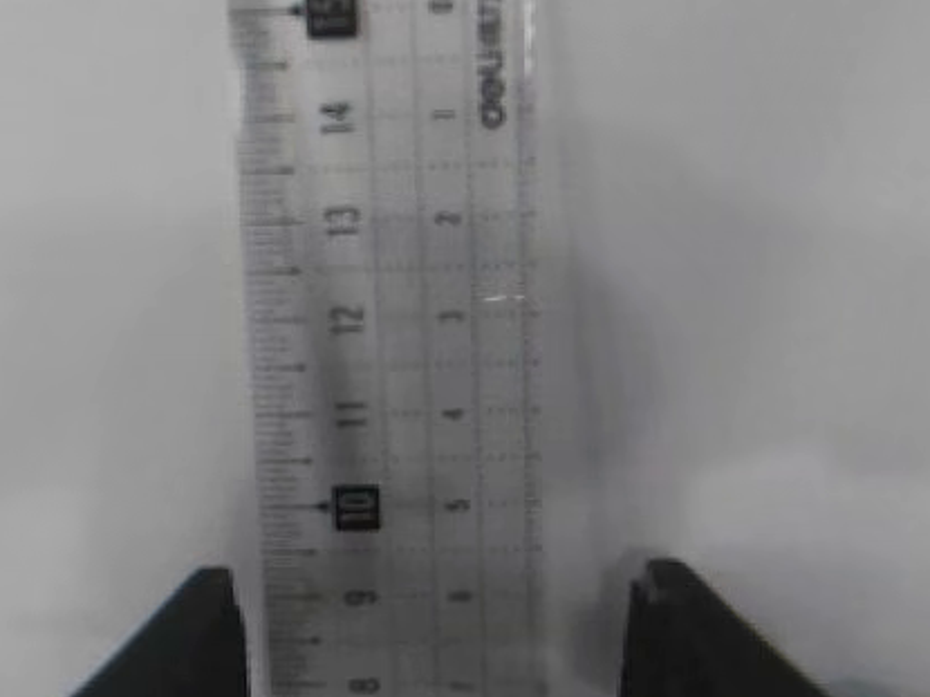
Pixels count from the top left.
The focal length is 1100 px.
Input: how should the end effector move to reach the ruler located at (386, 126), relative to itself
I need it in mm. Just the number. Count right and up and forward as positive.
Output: -4, 49, 11
